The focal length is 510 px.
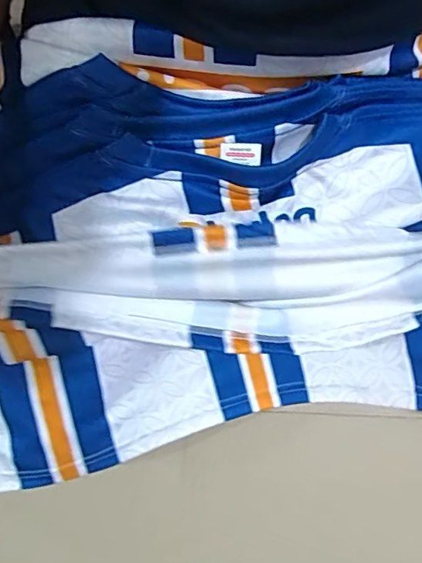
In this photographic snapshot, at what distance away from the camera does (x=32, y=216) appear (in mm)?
401

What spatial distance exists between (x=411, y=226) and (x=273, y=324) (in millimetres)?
140

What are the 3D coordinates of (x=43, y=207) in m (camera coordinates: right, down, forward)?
(-0.129, -0.058, 0.400)

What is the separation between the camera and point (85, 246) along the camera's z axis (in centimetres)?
36.1

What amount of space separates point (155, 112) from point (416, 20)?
8.40 inches

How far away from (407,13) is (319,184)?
0.483 feet

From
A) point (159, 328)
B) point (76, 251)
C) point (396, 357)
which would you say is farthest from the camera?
point (396, 357)

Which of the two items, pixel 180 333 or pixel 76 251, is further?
pixel 180 333

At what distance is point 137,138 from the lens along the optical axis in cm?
37.9

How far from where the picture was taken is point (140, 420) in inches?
19.85

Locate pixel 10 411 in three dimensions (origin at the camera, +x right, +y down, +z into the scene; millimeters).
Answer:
(-174, 111, 467)

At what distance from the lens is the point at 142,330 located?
40.3cm

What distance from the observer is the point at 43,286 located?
0.379m

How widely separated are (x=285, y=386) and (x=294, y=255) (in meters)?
0.192

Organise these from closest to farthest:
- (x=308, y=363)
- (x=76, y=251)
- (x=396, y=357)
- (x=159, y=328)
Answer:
(x=76, y=251), (x=159, y=328), (x=396, y=357), (x=308, y=363)

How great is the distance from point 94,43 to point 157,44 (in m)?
0.047

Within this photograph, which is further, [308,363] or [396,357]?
[308,363]

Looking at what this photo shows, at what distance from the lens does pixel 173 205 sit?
1.292ft

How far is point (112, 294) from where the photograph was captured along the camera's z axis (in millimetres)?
398

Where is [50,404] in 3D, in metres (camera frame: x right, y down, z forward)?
(-0.138, 0.104, 0.461)

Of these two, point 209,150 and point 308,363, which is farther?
point 308,363

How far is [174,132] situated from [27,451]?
308 millimetres

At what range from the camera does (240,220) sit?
0.399 metres
